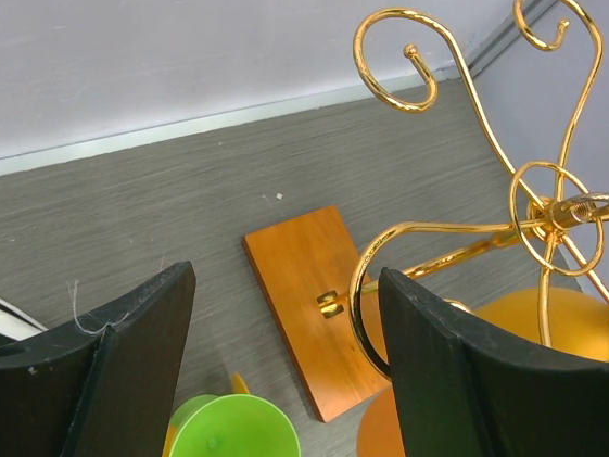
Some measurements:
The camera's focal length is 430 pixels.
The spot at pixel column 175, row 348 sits 0.124 m from the camera.
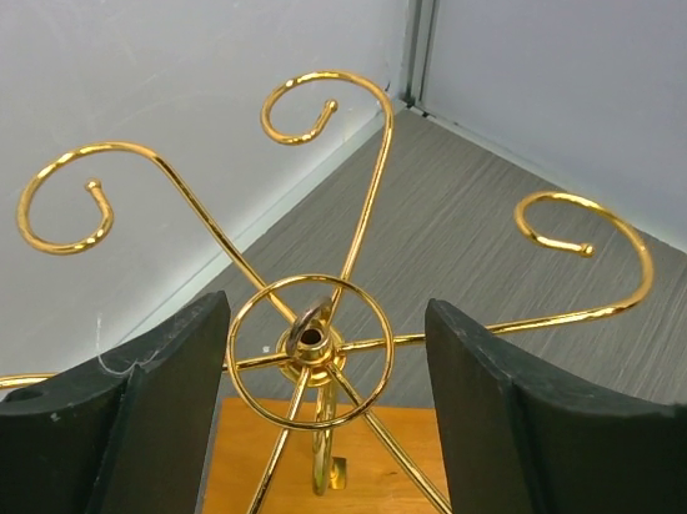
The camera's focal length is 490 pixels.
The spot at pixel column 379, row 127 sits 0.682 m from the camera.
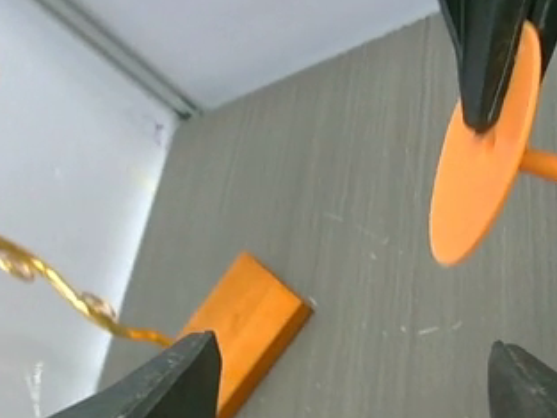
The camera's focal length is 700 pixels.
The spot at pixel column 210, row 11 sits 0.907 m from the camera.
